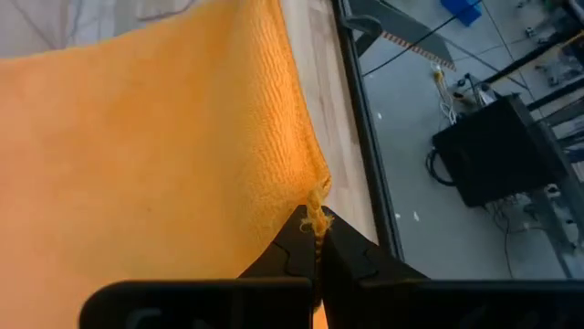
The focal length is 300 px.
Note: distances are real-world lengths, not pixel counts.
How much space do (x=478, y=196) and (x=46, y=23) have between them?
7.483 feet

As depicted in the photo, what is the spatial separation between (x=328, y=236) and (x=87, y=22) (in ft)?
1.23

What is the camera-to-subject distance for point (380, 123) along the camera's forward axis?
77.12 inches

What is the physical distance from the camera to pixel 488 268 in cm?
189.6

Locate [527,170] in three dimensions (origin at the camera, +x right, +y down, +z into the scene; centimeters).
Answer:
(143.1, 1.6, 176.3)

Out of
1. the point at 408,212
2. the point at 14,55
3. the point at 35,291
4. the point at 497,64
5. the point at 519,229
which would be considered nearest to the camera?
the point at 35,291

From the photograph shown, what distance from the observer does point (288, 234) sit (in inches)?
3.17

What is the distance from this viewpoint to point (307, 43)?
509mm

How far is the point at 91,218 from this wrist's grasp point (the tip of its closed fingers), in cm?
18.9

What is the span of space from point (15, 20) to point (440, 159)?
2282 millimetres

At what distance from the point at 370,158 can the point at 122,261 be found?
13.66 inches

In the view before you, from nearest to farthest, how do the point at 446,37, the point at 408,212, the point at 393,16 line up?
the point at 408,212, the point at 393,16, the point at 446,37

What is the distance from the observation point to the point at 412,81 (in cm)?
242.7

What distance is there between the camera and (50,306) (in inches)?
7.45

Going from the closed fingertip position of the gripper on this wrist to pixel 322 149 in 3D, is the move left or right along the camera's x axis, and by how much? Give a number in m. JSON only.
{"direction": "right", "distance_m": 0.037}

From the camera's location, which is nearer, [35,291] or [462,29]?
[35,291]

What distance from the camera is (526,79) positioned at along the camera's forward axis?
11.595 ft

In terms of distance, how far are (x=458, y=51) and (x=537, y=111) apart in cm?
107.6

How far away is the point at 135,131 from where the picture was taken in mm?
233

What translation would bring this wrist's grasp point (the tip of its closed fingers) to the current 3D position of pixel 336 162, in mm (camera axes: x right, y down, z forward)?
(57, -26, 320)

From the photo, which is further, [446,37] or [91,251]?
[446,37]

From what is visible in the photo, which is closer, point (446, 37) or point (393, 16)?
point (393, 16)

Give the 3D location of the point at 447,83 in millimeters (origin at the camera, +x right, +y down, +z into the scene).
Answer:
(1457, -774, 2718)

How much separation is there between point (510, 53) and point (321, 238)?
4960 millimetres

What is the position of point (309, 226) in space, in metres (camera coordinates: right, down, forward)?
(0.006, 0.017, 0.087)

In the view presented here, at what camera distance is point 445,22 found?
3116 mm

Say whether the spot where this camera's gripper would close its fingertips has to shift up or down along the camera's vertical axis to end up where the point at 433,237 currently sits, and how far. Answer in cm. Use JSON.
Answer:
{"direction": "down", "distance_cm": 39.4}
